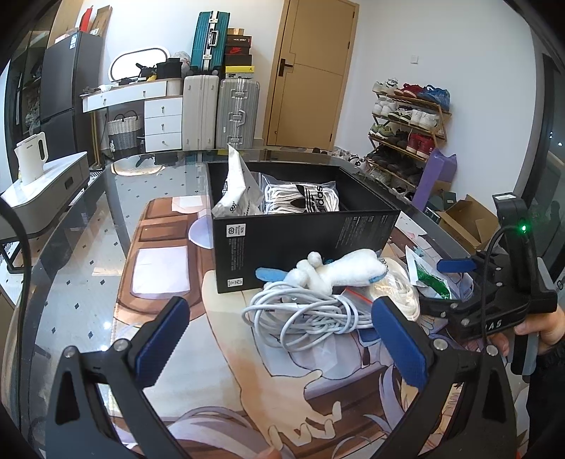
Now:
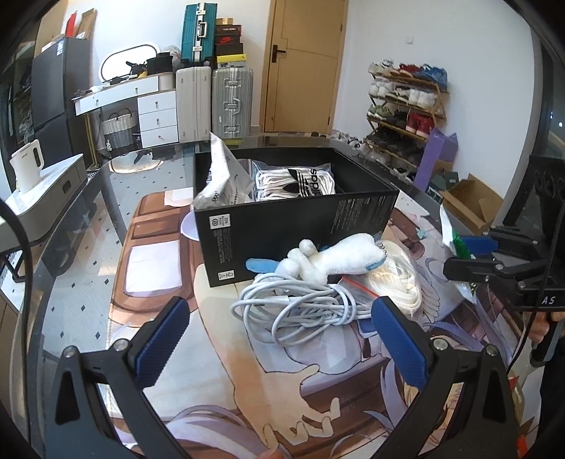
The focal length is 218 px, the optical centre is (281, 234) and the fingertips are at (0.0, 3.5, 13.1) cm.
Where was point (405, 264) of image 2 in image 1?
[403, 279]
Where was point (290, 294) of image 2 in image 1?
[297, 302]
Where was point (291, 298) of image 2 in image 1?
[300, 306]
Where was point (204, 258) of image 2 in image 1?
[216, 265]
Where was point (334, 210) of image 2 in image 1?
[341, 226]
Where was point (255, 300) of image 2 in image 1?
[266, 305]
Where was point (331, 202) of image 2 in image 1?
[338, 218]
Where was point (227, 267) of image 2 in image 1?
[237, 274]
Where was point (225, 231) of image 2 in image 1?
[239, 240]
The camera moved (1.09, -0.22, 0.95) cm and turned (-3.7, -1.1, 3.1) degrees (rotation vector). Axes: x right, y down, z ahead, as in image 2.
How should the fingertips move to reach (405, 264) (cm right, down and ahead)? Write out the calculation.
Match in image 1: (403, 279)
Lens distortion: too large to triangulate
Depth: about 16.6 cm
Right of the camera: about 10.8 cm
Down from the camera: about 2.6 cm
From the fingertips = (right, down, depth) - fingertips = (10.8, 2.6, 16.6) - (0.0, 3.5, 13.1) = (10.8, -0.9, 3.5) cm
Between the fingers? no
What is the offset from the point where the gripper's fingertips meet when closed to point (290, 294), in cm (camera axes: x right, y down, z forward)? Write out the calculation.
Match in image 1: (297, 302)
Lens distortion: too large to triangulate
Depth: about 13.7 cm
Right of the camera = (x - centre x) * depth / focal length = (290 - 281) * 13.7 / 218 = 0.6 cm
Down from the camera = (y - centre y) * depth / focal length = (294 - 234) * 13.7 / 218 = 3.8 cm
From the fingertips = (right, down, depth) - fingertips = (0.6, 3.8, 13.7) - (0.0, 3.5, 13.1) = (0.6, 0.3, 0.6) cm
Between the fingers? maybe
